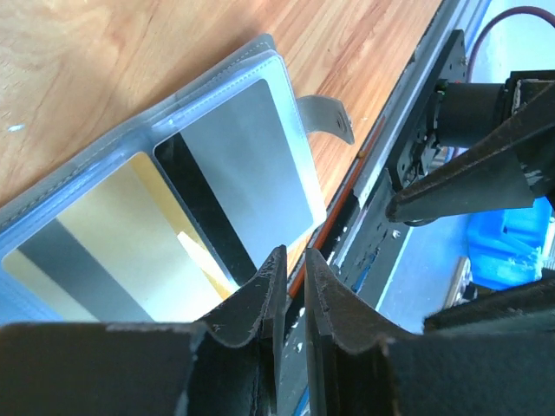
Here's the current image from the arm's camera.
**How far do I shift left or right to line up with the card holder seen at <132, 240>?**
0.058 metres left to line up with the card holder seen at <132, 240>.

